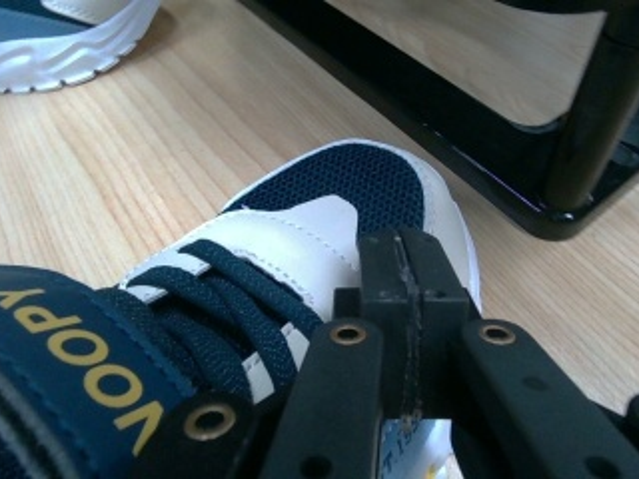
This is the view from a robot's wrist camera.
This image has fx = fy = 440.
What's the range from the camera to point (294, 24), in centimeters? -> 23.9 centimeters
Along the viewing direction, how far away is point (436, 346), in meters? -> 0.075 meters
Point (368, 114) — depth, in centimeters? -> 20.7 centimeters
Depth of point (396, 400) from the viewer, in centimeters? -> 7.7 centimeters
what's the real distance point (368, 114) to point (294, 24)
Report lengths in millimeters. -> 76 millimeters
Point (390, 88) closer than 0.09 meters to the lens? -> No
